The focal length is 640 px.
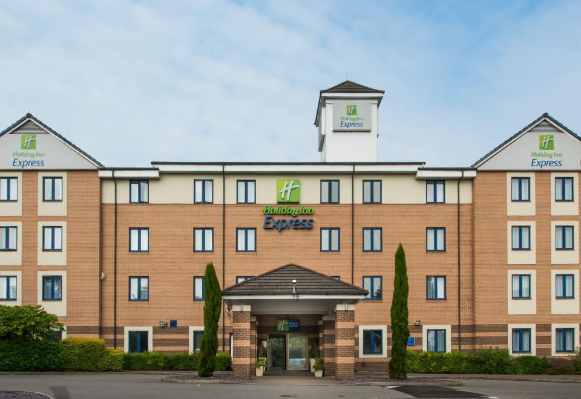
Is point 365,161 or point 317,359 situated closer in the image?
point 317,359

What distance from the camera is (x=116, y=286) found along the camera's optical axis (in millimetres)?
37000

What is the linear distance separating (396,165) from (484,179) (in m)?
5.28

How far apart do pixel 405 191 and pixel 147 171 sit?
15.2 metres

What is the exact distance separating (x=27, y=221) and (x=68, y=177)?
135 inches

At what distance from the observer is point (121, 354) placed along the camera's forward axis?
112ft

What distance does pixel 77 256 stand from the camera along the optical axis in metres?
36.6

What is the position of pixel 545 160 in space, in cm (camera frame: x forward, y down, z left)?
(3772, -230, -1503)

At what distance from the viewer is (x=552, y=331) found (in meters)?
36.9

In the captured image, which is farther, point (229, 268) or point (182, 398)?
point (229, 268)

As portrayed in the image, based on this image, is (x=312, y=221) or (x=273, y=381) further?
(x=312, y=221)

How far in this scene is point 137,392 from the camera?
923 inches

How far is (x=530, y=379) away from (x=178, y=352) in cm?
1901

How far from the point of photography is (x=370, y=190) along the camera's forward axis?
3816cm

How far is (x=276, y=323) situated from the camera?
36156mm

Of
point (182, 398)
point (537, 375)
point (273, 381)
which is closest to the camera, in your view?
point (182, 398)

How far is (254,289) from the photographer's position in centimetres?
2864

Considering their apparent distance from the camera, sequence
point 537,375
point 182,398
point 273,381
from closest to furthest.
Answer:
point 182,398
point 273,381
point 537,375

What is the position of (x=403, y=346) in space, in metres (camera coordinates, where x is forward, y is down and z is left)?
(28.97, 6.67, -5.11)

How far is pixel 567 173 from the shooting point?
37938 mm

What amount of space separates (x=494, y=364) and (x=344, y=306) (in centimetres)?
1144

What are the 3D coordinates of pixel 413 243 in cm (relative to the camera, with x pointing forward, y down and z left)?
(3778, 259, -727)

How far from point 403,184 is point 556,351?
12950 millimetres
